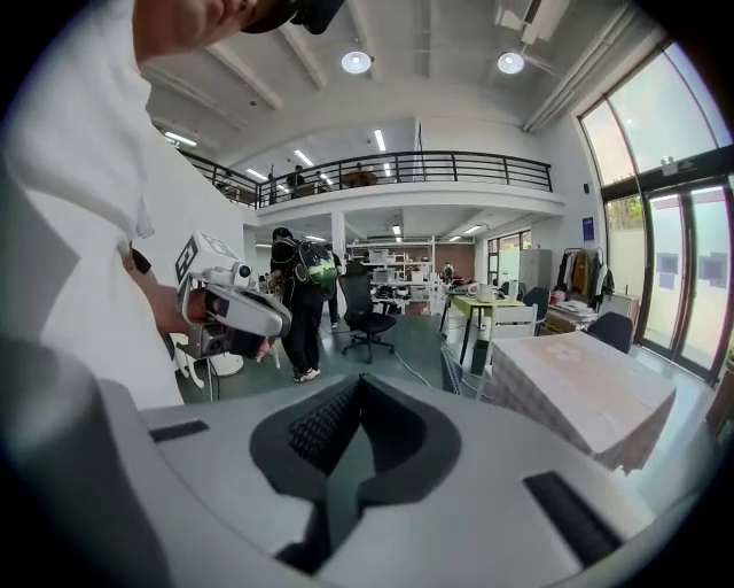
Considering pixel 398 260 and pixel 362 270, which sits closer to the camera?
pixel 362 270

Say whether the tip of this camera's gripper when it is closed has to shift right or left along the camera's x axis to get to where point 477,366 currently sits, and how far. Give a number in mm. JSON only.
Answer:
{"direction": "right", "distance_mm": 1190}

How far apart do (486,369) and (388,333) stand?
192.8 cm

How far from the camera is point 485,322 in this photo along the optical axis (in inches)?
117.27

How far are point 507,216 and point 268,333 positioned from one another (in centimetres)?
620.2

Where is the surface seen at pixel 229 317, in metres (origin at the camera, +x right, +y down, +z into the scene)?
(-0.136, 0.026, 0.150)

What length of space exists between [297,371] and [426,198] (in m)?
3.707

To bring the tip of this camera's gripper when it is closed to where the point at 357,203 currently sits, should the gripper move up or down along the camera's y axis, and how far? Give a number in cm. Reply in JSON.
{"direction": "up", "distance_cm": 195.2}

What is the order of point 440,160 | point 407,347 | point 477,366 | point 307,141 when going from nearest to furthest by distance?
point 477,366, point 407,347, point 440,160, point 307,141

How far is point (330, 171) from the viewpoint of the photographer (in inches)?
148.06

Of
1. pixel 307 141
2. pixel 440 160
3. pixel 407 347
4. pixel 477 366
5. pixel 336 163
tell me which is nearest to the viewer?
pixel 477 366

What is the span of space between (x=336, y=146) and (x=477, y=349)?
6.819 meters

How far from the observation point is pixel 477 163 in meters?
2.996

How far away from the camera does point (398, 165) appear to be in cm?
353.0

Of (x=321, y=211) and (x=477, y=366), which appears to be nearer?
(x=477, y=366)

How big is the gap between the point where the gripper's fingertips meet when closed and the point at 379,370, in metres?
1.919

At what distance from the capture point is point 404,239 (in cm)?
619.3

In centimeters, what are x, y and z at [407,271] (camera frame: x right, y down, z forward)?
(98.8, -47.3, 388.4)

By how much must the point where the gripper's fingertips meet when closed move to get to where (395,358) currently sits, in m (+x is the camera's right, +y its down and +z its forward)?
(0.387, 0.772, 1.953)

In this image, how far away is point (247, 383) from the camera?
4.988 ft

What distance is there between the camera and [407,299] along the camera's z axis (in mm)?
3750

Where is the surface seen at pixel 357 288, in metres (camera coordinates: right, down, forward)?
(-0.095, -0.046, 2.281)

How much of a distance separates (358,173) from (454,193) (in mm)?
2284

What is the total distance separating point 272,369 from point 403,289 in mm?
2951

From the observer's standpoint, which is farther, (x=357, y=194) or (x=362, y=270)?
(x=357, y=194)

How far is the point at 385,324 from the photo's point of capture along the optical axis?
6.788 ft

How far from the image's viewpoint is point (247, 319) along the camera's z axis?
0.149 m
